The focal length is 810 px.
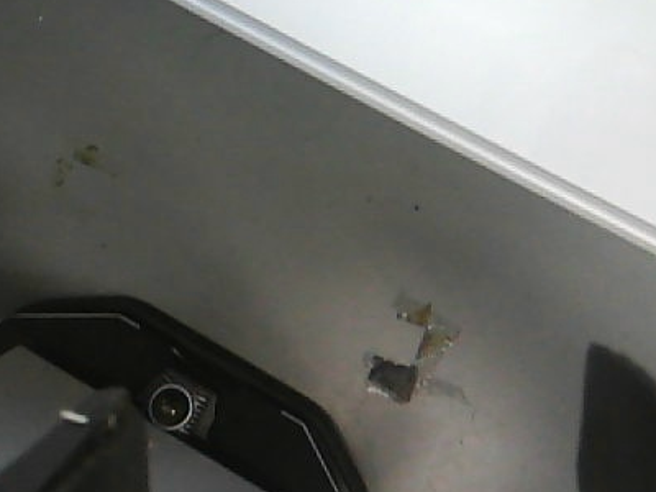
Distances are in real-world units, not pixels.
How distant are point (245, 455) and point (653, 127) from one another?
0.681 meters

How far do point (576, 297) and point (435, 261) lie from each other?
191mm

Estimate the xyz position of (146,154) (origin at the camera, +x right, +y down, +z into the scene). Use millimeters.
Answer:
(-254, -128, 1138)

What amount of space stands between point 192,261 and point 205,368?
169 mm

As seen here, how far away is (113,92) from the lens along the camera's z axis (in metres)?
1.150

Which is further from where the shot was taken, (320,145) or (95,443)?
(320,145)

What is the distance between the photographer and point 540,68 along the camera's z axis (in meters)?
0.389

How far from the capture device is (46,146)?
3.774ft

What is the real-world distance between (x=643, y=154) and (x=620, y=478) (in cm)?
32.9

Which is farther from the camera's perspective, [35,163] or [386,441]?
[35,163]

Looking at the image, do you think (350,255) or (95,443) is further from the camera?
(350,255)

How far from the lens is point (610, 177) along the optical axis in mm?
417

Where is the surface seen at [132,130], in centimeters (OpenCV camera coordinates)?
(-27.5, -16.3, 114.3)

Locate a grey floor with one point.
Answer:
(245, 191)

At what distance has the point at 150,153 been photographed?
113.7cm

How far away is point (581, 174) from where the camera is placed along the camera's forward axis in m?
0.426

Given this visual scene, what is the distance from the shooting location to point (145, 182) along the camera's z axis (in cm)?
113.4

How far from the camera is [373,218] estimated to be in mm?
1099
